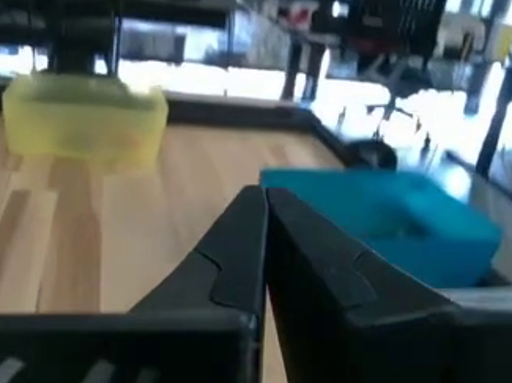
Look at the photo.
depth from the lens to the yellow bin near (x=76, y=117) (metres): 0.567
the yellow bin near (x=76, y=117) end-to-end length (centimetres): 17.6
